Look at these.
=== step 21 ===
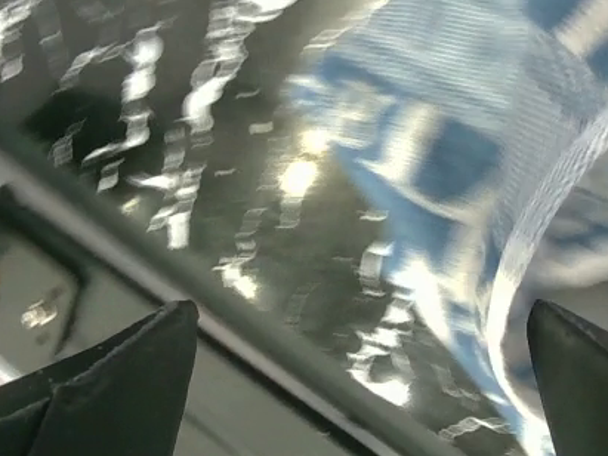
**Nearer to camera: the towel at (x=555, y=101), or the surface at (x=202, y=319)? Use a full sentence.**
Out of the towel at (x=555, y=101) and the surface at (x=202, y=319), closest to the camera is the towel at (x=555, y=101).

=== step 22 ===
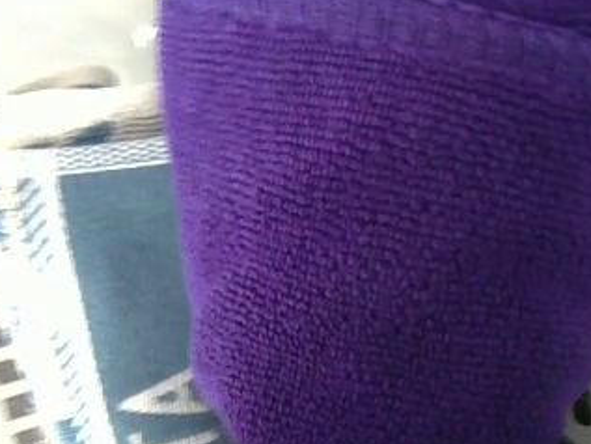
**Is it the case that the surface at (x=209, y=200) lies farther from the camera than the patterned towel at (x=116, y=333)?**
Nope

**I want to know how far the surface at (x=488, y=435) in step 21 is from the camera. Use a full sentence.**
From the lens, the surface at (x=488, y=435) in step 21 is about 261 mm away.

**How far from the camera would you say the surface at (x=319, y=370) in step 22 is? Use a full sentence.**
The surface at (x=319, y=370) in step 22 appears at a camera distance of 85 mm.

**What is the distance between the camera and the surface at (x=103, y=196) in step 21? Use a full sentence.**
Measured from the camera, the surface at (x=103, y=196) in step 21 is 312 mm away.

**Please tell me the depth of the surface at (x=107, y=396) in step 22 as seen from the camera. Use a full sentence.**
The distance between the lens and the surface at (x=107, y=396) in step 22 is 152 mm.

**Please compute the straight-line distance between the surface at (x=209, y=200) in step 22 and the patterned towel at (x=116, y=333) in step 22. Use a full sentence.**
Measured in 3D, the distance from the surface at (x=209, y=200) in step 22 to the patterned towel at (x=116, y=333) in step 22 is 73 mm.

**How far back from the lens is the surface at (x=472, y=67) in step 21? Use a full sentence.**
From where the picture was taken, the surface at (x=472, y=67) in step 21 is about 168 mm away.

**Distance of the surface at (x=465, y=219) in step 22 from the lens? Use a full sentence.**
The distance between the lens and the surface at (x=465, y=219) in step 22 is 78 mm.

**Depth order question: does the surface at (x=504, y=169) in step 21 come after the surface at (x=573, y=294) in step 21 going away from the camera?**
Nope

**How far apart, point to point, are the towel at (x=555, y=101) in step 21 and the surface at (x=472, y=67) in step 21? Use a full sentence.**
distance from the towel at (x=555, y=101) in step 21 to the surface at (x=472, y=67) in step 21 is roughly 26 mm

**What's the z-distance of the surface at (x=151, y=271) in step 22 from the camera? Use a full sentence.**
The surface at (x=151, y=271) in step 22 appears at a camera distance of 152 mm.

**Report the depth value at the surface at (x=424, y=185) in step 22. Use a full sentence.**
The surface at (x=424, y=185) in step 22 sits 78 mm from the camera.

